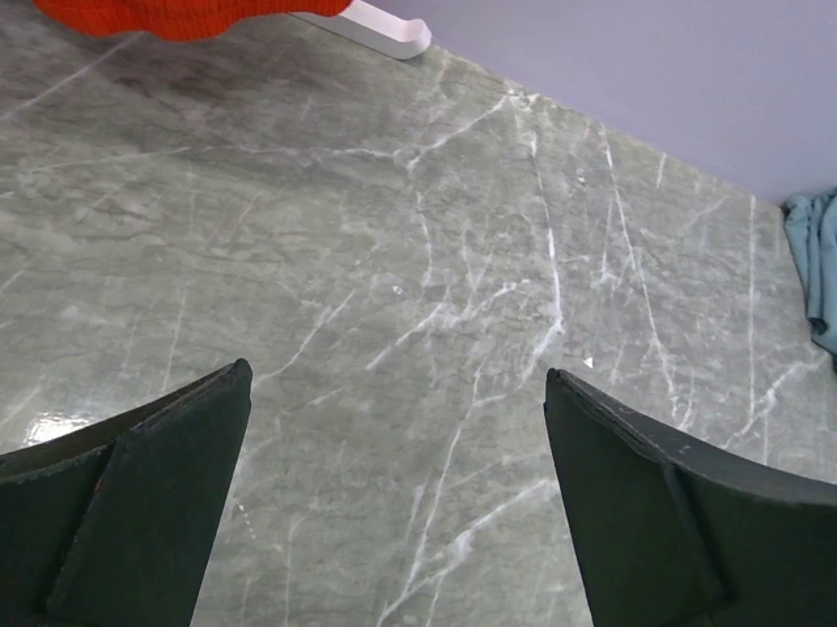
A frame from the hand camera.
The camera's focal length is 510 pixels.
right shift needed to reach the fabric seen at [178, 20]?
no
